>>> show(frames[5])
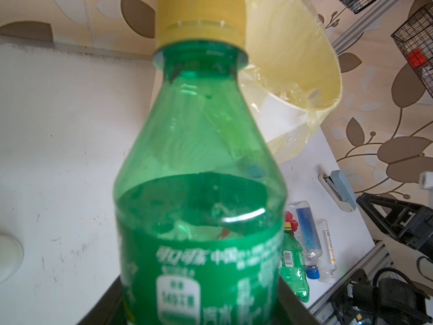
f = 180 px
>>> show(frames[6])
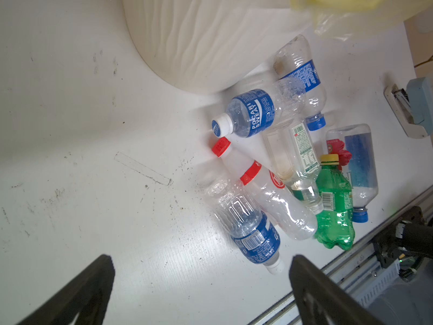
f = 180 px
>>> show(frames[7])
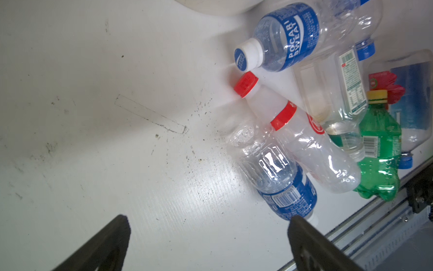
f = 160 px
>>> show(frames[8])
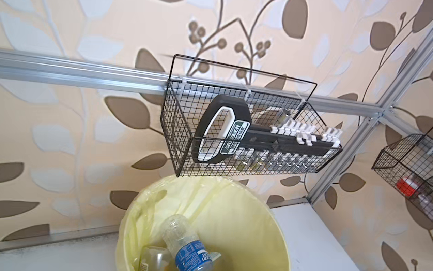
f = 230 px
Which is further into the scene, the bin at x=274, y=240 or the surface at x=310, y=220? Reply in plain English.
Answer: My answer is the surface at x=310, y=220.
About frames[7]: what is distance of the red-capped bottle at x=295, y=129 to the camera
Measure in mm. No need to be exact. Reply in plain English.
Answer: It's 204 mm away.
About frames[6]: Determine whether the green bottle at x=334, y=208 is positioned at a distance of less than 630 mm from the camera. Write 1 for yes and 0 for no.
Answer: 1
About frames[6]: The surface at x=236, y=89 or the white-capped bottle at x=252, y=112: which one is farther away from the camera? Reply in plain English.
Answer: The surface at x=236, y=89 sits farther back.
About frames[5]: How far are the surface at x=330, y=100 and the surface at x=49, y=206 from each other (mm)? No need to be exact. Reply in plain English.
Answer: I get 461 mm.
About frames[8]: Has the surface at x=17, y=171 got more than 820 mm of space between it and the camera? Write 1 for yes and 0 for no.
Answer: 0
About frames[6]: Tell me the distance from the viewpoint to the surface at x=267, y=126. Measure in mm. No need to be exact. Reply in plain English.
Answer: It's roughly 285 mm from the lens.
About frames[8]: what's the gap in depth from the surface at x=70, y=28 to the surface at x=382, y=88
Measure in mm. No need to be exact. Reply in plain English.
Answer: It's 367 mm farther away.
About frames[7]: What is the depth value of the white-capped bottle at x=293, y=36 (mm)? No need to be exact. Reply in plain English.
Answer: Close to 173 mm.
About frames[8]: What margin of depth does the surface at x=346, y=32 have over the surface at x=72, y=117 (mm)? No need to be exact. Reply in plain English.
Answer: Roughly 131 mm farther from the camera.
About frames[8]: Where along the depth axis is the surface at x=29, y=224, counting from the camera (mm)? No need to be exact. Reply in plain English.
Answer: Its depth is about 511 mm.
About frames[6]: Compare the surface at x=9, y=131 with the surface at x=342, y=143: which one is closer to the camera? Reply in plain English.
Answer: The surface at x=9, y=131, it seems.
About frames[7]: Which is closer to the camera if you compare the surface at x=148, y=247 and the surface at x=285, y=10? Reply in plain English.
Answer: I'd say the surface at x=285, y=10.
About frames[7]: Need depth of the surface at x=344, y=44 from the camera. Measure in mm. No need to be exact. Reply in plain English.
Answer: It's 208 mm away.
